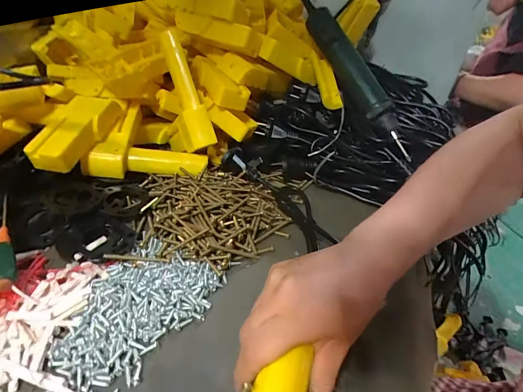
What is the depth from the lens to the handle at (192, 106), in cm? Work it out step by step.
Opposite edges: (162, 32), (202, 148)
True size across the view ≈ 15.2 cm
Size in pixels = √((202 − 162)² + (148 − 32)²) = 123 px
Focal length ≈ 340 px
Depth = focal length × true size ÷ size in pixels = 340 × 15.2 ÷ 123 = 42.0 cm
